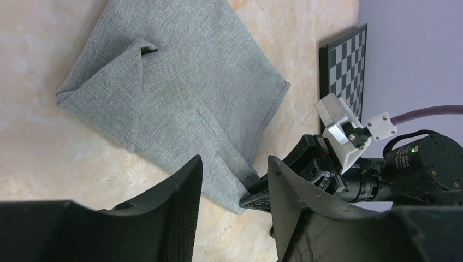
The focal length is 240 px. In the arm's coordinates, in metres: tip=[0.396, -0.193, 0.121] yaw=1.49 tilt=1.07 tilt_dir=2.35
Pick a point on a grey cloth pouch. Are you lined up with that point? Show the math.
Grey cloth pouch: pixel (174, 84)
Going straight down, the gripper lands at: (156, 143)
Gap right in the picture: about 0.014 m
Gap up in the picture: about 0.050 m
Picture right, in the arm's axes = (cos(yaw), sin(yaw)) = (cos(1.49), sin(1.49)) = (0.081, 0.997)
Picture up, in the arm's axes = (-sin(yaw), cos(yaw)) = (-0.997, 0.081)
Move = gap right * picture right + gap up * picture up = 0.014 * (0.081, 0.997) + 0.050 * (-0.997, 0.081) = (-0.049, 0.018) m
New position = tip + move = (0.396, -0.193) + (-0.049, 0.018) = (0.347, -0.175) m
Distance to move = sqrt((-0.049)^2 + 0.018^2) = 0.052 m
Lined up (within 0.02 m)? 0.052 >= 0.02, so no
